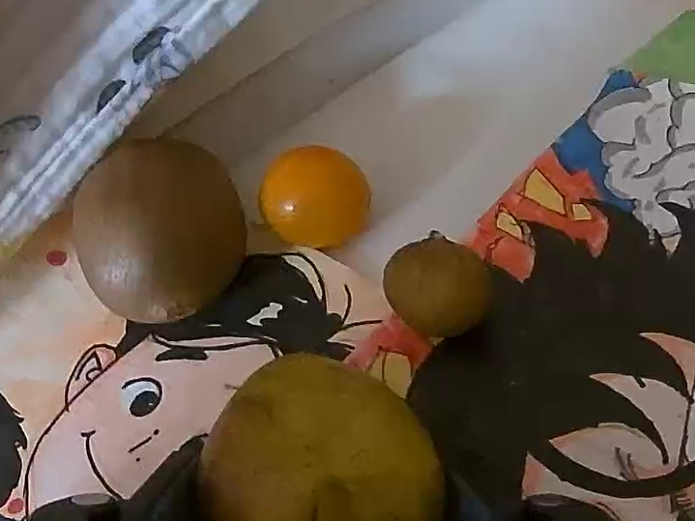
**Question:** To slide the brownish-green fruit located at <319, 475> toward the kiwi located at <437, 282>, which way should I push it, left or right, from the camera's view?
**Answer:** right

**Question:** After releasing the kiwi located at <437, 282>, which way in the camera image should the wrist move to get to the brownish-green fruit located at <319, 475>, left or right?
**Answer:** left

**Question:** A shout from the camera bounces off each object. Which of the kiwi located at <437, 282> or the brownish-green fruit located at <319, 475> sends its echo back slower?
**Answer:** the kiwi

